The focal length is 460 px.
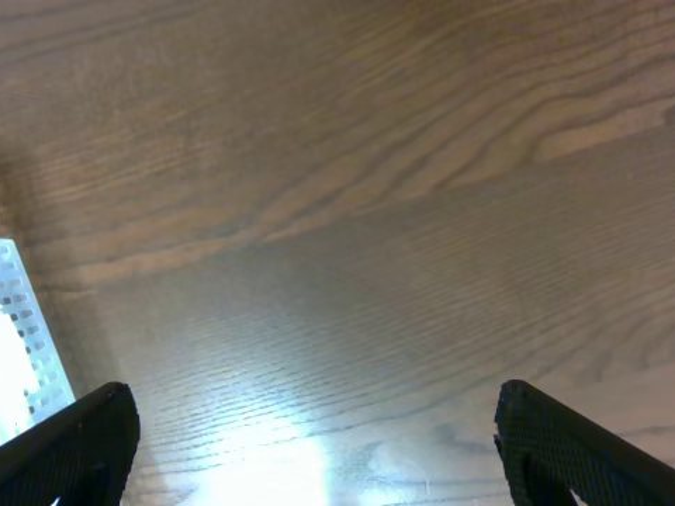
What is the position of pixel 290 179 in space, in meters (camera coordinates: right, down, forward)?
(-0.037, -0.058, 0.358)

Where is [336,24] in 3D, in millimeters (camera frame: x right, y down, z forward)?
(-1, -176, 351)

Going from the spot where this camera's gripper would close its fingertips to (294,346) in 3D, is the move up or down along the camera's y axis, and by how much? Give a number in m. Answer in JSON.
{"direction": "down", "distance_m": 0.041}

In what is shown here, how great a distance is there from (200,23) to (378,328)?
279 millimetres

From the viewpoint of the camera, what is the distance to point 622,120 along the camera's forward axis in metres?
0.36

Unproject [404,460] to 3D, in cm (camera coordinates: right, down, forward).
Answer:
(5.4, 16.8, 37.3)

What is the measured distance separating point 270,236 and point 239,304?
0.06 metres

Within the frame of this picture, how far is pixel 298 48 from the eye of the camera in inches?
13.84

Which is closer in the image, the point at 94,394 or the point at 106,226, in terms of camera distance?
the point at 94,394

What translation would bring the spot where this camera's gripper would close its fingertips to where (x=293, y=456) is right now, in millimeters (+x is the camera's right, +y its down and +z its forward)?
(-30, 132, 278)

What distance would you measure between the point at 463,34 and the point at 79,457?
0.37m

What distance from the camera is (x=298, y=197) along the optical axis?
0.36 metres

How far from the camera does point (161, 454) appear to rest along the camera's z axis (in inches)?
14.62

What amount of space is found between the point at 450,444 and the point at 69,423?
13.93 inches

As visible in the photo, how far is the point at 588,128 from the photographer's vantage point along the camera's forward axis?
35.8 cm

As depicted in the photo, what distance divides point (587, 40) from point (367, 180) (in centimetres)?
19.5

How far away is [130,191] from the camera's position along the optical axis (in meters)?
0.36

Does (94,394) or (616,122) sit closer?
(94,394)

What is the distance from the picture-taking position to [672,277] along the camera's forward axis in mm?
366

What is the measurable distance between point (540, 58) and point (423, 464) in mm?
331

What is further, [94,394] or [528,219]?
[528,219]

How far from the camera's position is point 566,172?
36.0 cm

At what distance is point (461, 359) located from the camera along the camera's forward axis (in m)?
0.37

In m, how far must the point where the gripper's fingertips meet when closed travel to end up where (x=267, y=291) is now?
0.27

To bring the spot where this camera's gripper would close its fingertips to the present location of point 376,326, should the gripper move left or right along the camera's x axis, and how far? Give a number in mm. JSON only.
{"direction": "right", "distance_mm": 37}
